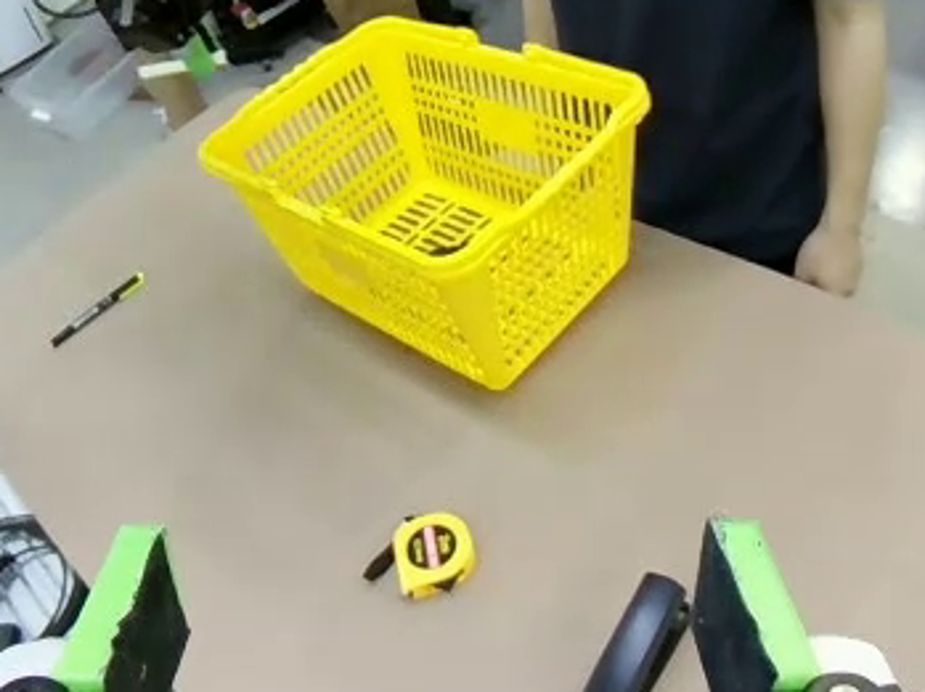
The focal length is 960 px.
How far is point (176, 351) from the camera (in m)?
0.97
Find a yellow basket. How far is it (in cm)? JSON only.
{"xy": [438, 178], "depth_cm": 103.1}
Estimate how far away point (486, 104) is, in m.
0.91
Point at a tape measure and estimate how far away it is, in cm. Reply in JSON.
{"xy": [433, 552], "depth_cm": 68.3}
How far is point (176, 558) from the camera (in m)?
0.76
